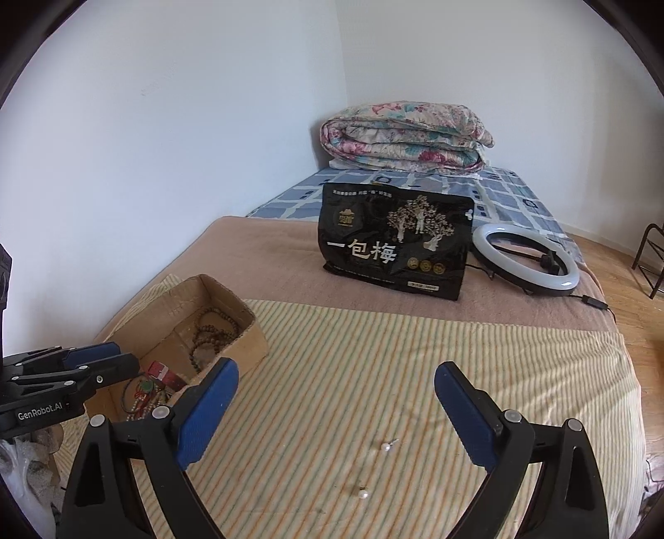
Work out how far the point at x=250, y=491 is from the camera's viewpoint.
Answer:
7.0 inches
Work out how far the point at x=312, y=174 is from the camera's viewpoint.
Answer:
43.2 inches
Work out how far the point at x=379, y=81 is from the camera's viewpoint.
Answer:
43.5 inches
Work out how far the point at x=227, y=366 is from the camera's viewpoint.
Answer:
3.9 inches
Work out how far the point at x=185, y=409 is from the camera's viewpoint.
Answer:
2.6 inches
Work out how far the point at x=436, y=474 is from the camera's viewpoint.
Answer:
6.9 inches
